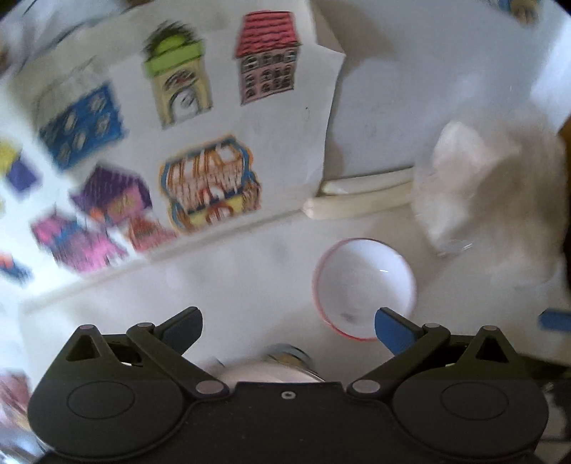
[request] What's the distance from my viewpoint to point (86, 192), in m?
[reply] Depth: 0.150 m.
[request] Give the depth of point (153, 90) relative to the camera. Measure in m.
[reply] It's about 0.115 m away.
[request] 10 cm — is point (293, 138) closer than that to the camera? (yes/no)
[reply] No.
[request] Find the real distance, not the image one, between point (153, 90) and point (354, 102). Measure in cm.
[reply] That's roughly 14.3 cm.
